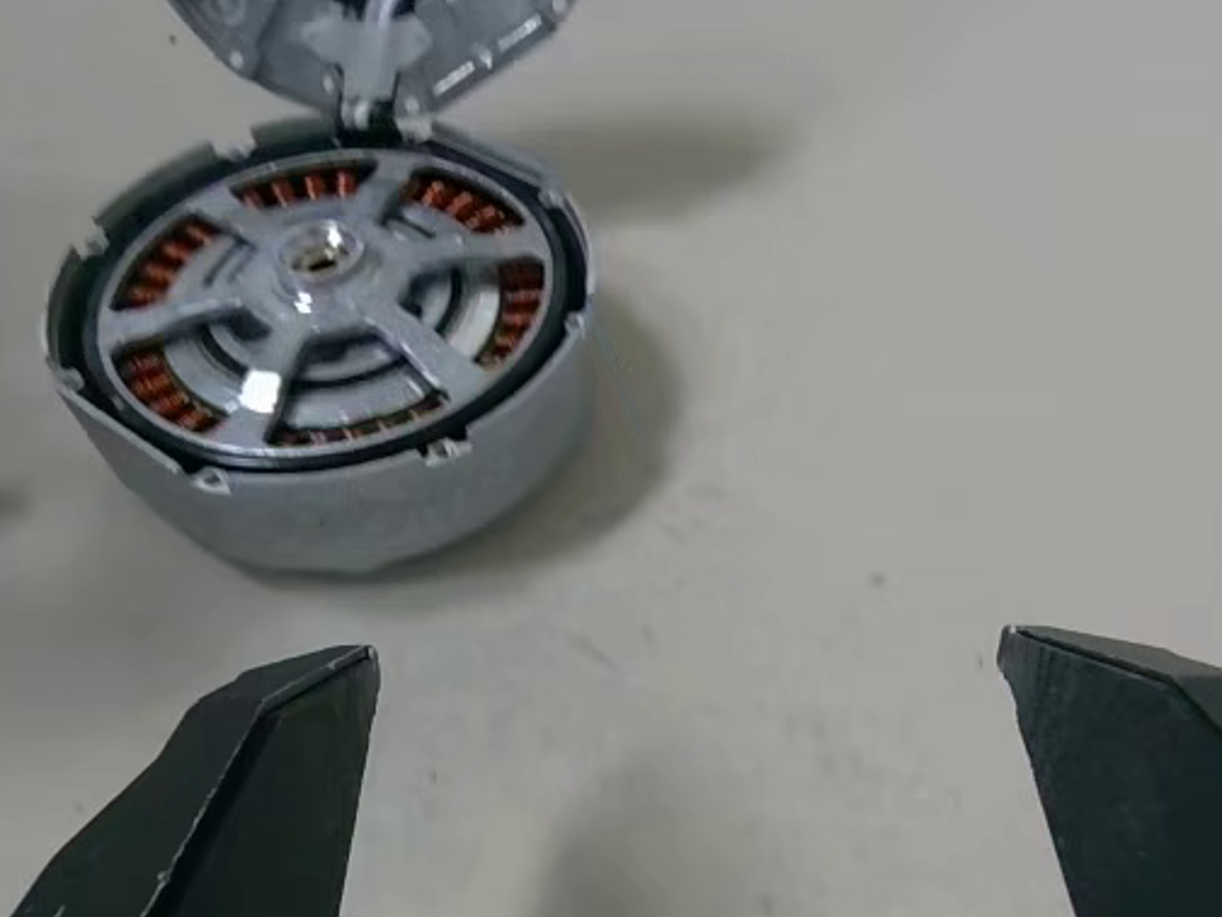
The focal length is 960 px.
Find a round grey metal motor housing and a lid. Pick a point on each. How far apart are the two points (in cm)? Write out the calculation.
Round grey metal motor housing: at (318, 328), depth ≈ 16.2 cm
Lid: at (367, 54), depth ≈ 18.1 cm
Difference in the image plane ≈ 5.8 cm
Depth difference = 18.1 - 16.2 = 1.9 cm
Distance = √(difference in the image plane² + depth difference²) = √(5.8² + 1.9²) = 6.1 cm
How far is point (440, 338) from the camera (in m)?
0.160
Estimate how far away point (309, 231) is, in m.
0.175
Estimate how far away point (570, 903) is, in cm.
13.4
